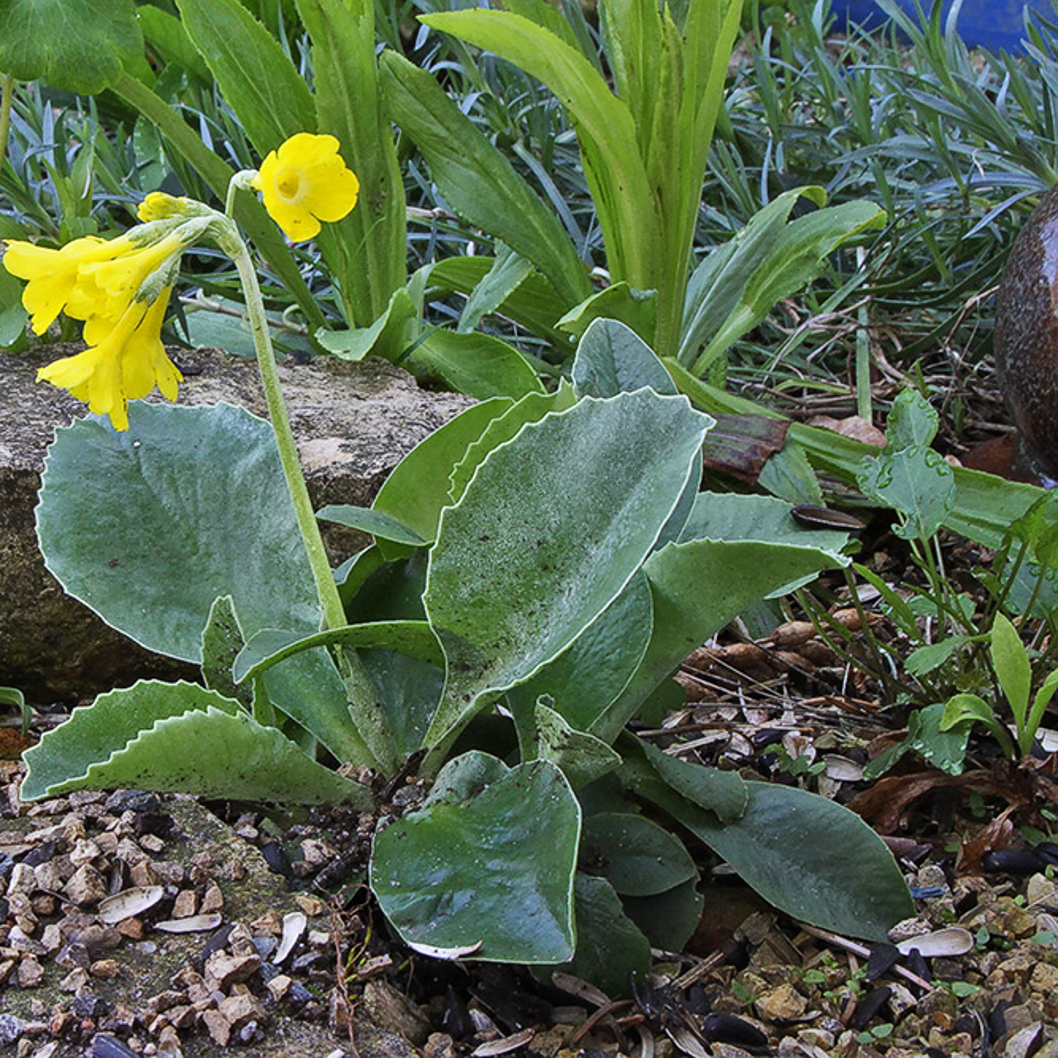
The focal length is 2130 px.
Q: Please work out how wide the leaf with white mealy edge at pixel (191, 544) is.
A: approx. 5.4 cm
Q: Check the length of the green leaf at pixel (552, 536).
A: approx. 8.5 cm
Q: Which is largest, the rosette of leaves at pixel (460, 657) or the leaf with white mealy edge at pixel (191, 544)?
A: the rosette of leaves
Q: I'd like the real length of the thick flower stem, please.
A: approx. 12.1 cm
